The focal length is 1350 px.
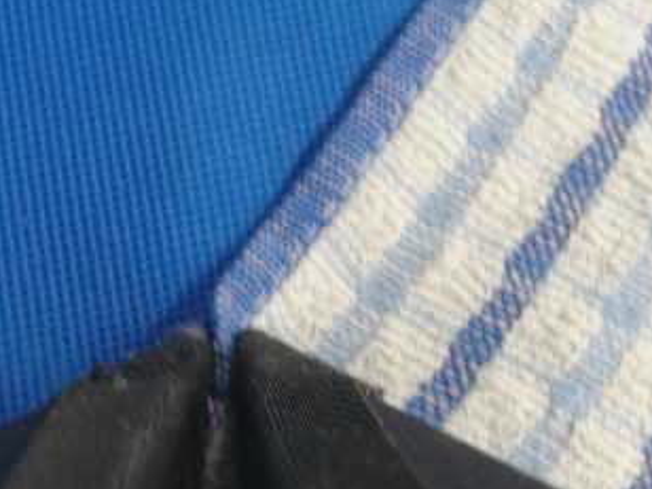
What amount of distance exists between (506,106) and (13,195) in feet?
0.199

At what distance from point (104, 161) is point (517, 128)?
51mm

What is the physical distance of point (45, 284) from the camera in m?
0.151

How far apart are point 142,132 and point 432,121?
0.036 metres

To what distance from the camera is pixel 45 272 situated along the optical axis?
15.2cm

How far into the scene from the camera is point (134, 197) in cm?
15.6

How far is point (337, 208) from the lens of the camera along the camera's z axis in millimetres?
173

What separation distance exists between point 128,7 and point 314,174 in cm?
3.1

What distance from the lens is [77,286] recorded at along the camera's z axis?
15.2 cm

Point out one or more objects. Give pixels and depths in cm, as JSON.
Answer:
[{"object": "towel", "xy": [614, 180], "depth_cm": 16.8}]

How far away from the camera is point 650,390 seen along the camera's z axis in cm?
16.2

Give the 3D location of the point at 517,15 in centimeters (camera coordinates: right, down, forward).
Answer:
(2.4, -2.8, 17.3)

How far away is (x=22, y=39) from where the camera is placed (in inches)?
6.33

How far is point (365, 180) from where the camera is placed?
174 millimetres

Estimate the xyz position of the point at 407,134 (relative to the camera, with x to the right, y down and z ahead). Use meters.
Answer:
(0.010, -0.014, 0.170)
